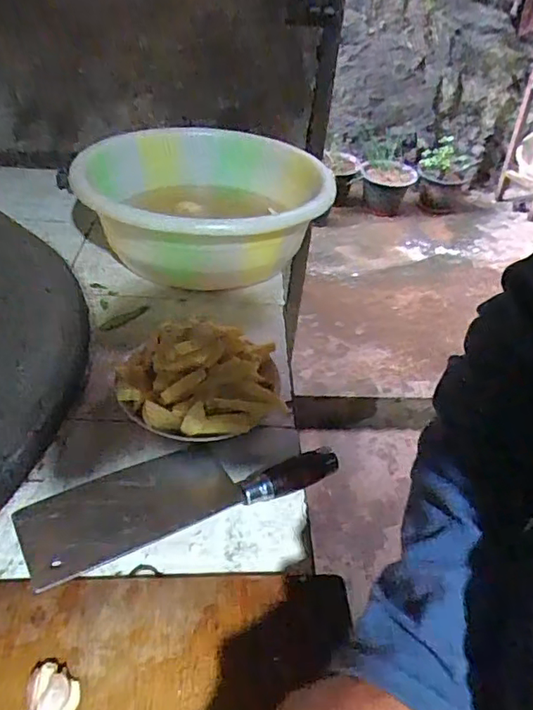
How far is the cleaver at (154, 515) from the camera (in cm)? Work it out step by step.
Edge pixels: (26, 566), (328, 449)
Actual size ≈ 31.0 cm
Size in pixels = sqrt((328 - 26)^2 + (566 - 449)^2) = 324 px
Focal length ≈ 540 px
Depth = focal length * actual size / size in pixels = 540 * 31.0 / 324 = 51.7 cm
